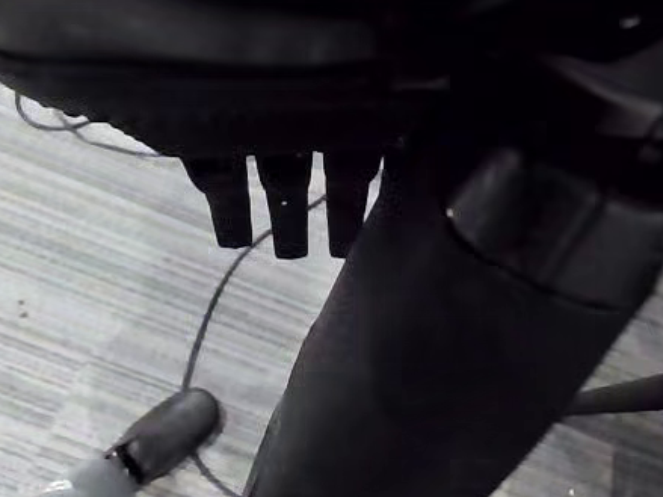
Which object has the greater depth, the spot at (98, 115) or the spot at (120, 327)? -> the spot at (120, 327)
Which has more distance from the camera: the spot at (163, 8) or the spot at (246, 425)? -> the spot at (246, 425)
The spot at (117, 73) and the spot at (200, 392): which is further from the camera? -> the spot at (200, 392)
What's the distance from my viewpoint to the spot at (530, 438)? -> roughly 8.5 cm
